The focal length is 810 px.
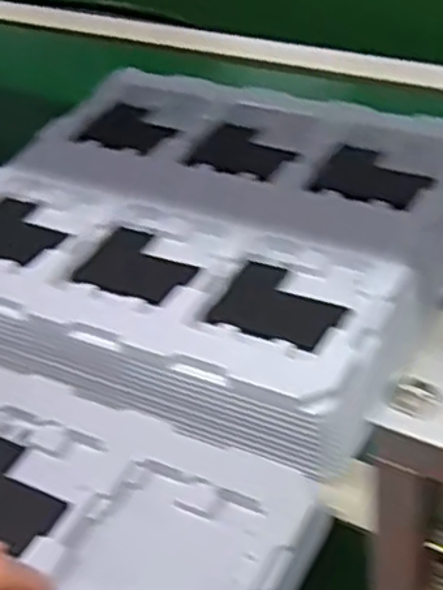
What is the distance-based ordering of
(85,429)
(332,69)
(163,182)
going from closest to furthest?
(85,429) < (163,182) < (332,69)

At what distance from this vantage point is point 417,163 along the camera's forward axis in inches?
21.82

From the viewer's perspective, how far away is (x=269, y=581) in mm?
365

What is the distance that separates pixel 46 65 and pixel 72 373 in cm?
75.9

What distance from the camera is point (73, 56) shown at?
1.132m

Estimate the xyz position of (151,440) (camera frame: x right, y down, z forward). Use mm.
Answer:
(-37, 79, 434)

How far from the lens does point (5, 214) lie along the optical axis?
583 millimetres

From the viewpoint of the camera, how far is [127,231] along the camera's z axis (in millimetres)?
538

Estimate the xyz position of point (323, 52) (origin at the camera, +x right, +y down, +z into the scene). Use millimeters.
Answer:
(118, -274, 946)

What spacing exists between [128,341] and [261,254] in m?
0.106

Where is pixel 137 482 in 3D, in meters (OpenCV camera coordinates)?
(-0.044, 0.099, 0.422)

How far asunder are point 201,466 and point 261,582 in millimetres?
78

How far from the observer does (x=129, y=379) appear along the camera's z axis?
1.477ft

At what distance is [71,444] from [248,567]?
133 mm

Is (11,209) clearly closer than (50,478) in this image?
No

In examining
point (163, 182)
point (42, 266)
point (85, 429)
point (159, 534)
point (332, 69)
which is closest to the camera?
point (159, 534)

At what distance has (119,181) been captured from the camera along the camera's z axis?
22.53 inches

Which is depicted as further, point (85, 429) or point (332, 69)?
point (332, 69)

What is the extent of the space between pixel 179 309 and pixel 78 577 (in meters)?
0.158

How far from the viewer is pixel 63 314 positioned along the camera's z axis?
18.70 inches

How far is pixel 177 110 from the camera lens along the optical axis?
0.639 metres

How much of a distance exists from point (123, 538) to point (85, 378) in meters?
0.101

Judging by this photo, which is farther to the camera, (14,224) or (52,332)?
(14,224)
